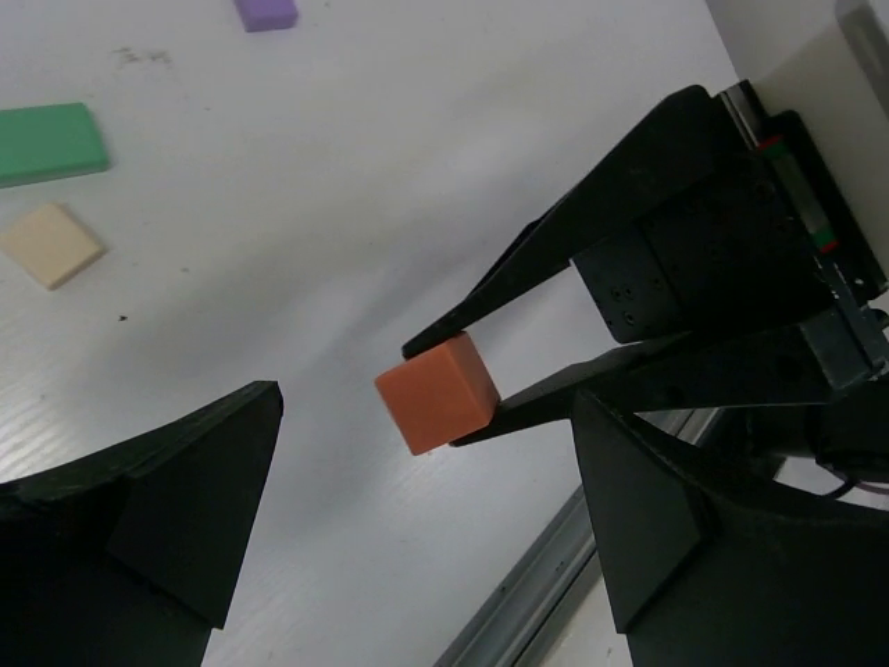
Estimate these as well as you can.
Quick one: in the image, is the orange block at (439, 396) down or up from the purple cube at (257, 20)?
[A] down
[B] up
A
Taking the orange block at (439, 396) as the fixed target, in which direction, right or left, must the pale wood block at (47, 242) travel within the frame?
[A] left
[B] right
B
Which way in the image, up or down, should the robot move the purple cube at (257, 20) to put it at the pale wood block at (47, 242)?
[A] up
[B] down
B
